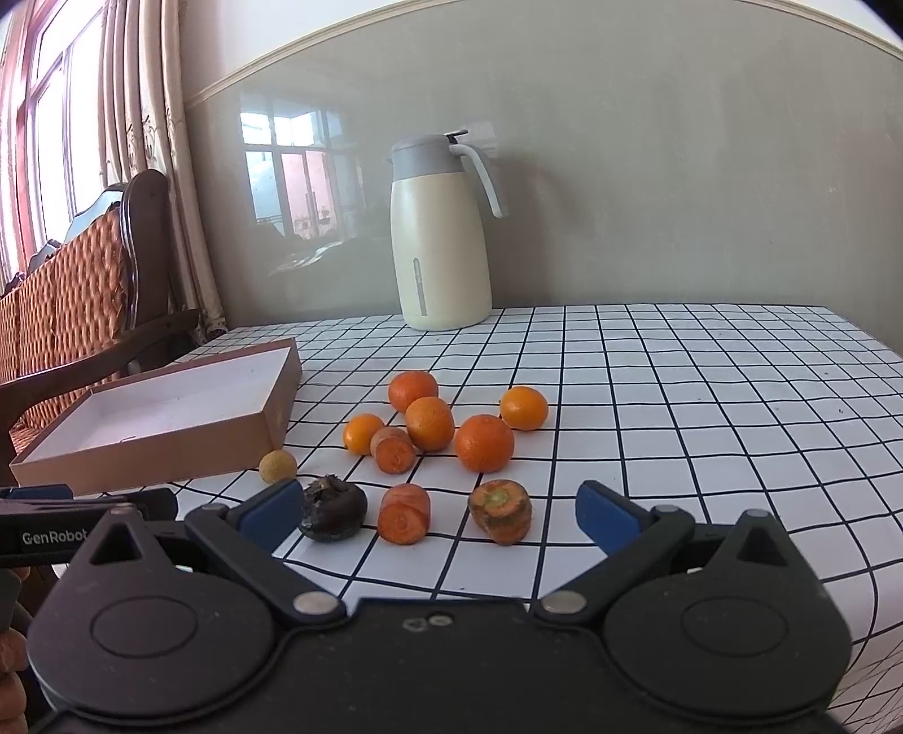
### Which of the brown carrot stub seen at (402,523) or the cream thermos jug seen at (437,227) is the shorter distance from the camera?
the brown carrot stub

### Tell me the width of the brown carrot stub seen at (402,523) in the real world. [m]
~0.027 meters

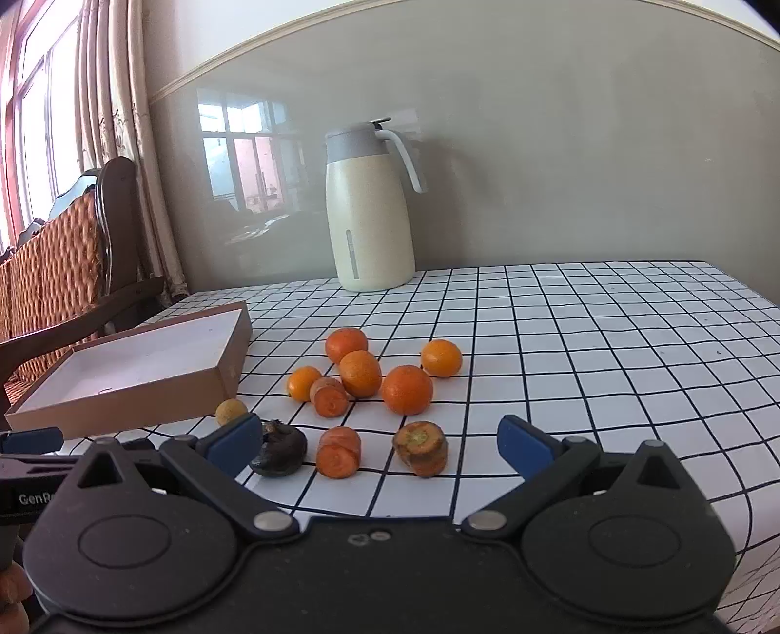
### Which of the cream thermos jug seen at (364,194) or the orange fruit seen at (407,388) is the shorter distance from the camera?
the orange fruit

